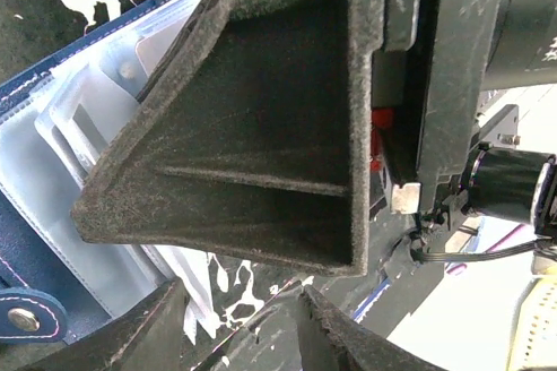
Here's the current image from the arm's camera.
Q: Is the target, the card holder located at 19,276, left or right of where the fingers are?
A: Confirmed: left.
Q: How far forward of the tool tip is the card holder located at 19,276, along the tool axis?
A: Around 0.005 meters to go.
